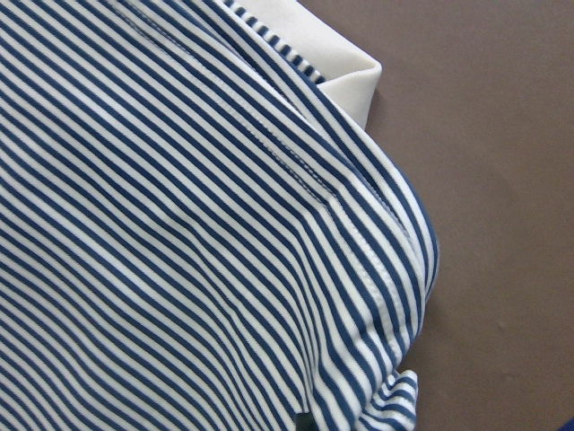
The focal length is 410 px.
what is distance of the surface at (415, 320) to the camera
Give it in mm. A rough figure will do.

168

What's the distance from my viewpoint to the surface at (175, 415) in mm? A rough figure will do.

196

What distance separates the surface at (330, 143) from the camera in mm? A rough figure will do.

183

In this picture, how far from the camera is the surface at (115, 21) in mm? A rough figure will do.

200

